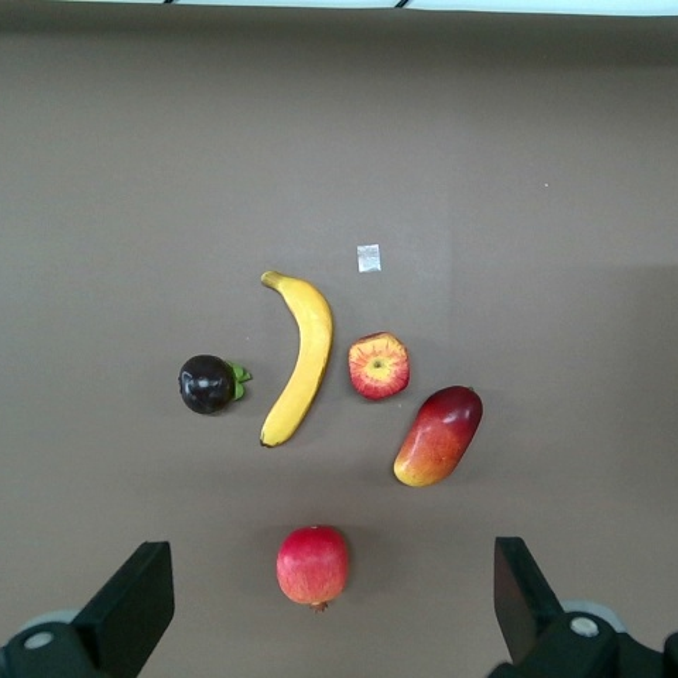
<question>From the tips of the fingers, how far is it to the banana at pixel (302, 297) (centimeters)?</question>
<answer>44.2 cm</answer>
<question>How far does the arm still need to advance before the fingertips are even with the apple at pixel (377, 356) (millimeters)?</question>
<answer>394 mm</answer>
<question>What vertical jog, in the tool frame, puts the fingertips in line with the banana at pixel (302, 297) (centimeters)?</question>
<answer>up 7.6 cm</answer>
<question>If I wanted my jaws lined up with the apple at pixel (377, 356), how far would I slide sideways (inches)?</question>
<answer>right 0.6 in</answer>
